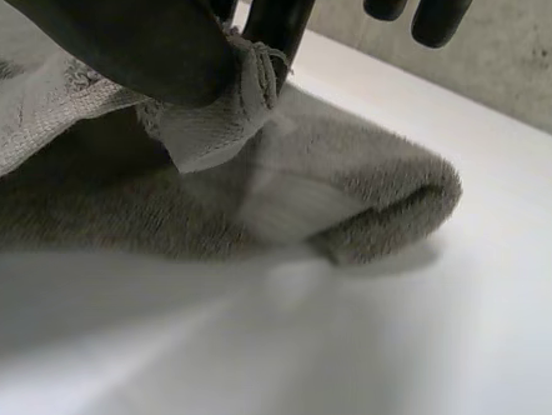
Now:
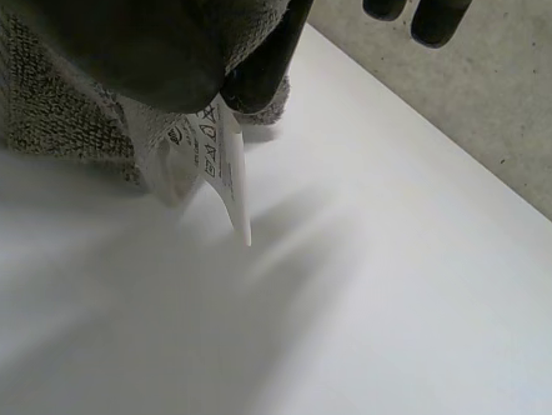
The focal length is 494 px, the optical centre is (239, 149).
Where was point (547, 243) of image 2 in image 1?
out of view
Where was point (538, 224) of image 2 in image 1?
out of view
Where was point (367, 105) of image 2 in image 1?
[523, 160]
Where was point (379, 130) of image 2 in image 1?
[549, 189]
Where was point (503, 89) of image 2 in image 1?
out of view
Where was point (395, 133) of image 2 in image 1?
out of view
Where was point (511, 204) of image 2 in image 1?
out of view
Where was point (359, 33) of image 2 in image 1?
[481, 74]
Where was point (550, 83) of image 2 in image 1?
out of view
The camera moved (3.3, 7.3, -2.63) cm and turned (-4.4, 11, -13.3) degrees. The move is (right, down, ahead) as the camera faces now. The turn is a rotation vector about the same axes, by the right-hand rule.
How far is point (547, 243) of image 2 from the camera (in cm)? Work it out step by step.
Same point in image 1: out of view, so can't triangulate
Estimated depth ≈ 51.0 cm
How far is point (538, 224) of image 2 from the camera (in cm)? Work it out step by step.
Same point in image 1: out of view, so can't triangulate
Estimated depth ≈ 53.5 cm
